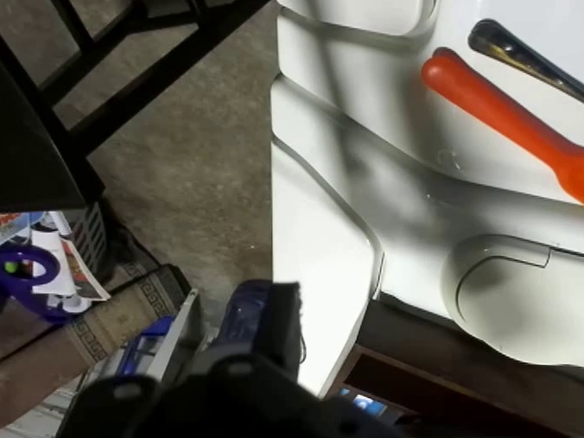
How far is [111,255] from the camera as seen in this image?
2294 millimetres

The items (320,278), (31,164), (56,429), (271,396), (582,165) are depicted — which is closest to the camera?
(271,396)

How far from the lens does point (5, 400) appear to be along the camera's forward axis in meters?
2.144

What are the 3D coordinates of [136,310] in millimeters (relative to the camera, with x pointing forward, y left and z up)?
(2289, 540, -323)

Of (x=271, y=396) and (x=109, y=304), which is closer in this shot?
(x=271, y=396)

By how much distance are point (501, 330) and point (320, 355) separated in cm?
27.5

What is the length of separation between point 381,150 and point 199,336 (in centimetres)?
203.4

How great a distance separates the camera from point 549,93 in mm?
365

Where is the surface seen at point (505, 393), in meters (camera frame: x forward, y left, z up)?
(0.510, -0.178, -0.145)

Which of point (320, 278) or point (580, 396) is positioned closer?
point (580, 396)

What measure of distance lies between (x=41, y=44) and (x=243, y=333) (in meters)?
0.999

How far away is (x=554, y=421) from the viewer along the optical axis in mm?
501

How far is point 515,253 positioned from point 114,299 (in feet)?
6.469

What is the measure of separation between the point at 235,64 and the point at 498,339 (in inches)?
48.08

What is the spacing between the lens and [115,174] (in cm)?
207.0

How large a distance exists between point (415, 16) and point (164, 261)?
206.0cm

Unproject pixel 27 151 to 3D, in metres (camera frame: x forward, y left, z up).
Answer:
(0.971, 0.384, 0.098)

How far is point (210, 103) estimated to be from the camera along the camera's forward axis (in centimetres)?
170.6

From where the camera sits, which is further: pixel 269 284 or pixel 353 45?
pixel 269 284

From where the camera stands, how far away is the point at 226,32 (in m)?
1.189

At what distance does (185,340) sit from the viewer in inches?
90.05

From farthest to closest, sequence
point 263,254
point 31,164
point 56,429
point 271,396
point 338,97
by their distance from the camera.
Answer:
point 56,429 → point 263,254 → point 31,164 → point 338,97 → point 271,396

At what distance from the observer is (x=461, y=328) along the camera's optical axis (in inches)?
21.04
